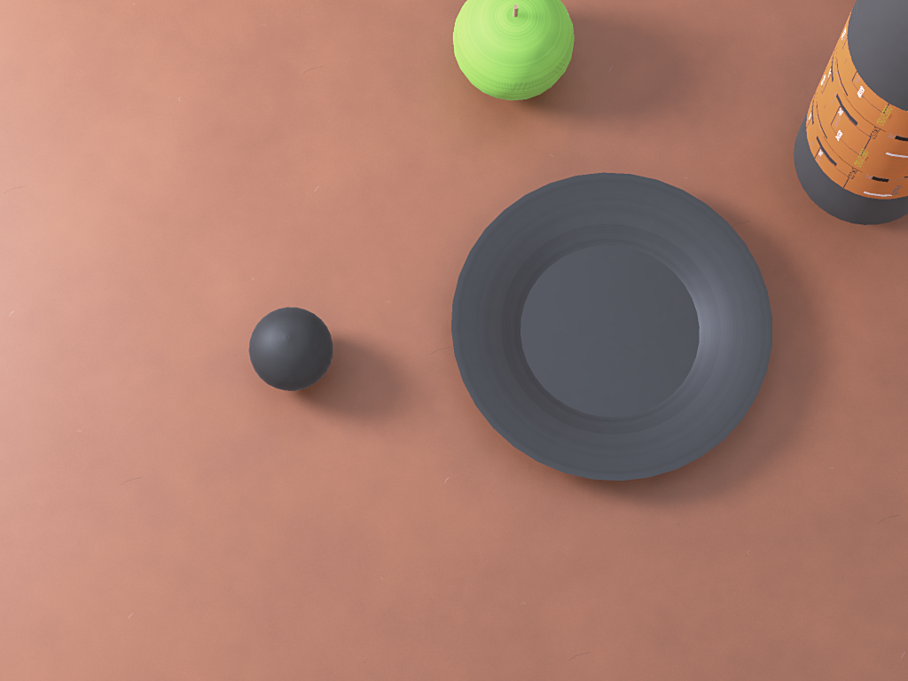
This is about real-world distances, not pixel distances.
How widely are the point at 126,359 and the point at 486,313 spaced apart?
18.8 centimetres

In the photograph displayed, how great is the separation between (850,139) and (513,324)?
0.643 feet

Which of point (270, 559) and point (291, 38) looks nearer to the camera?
point (270, 559)

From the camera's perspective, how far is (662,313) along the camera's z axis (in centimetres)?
103.4

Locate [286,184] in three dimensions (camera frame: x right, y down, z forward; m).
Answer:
(-0.089, -0.083, 1.058)

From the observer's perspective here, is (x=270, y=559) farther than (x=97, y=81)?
No

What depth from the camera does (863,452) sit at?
40.06 inches

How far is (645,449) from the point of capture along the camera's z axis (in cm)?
100.5

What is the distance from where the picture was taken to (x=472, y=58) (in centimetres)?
103.1

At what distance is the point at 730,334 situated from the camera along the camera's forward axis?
40.30 inches

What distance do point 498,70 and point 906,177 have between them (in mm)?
214

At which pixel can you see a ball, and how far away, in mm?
[291, 348], 989 mm

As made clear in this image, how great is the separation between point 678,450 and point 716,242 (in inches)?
4.46

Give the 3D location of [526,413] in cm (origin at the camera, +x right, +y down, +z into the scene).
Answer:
(3.7, 3.7, 101.1)

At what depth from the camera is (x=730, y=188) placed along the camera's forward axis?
105.7 centimetres

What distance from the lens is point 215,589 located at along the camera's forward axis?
0.998 m

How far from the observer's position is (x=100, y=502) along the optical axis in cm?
101.0

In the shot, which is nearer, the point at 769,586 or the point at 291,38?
the point at 769,586
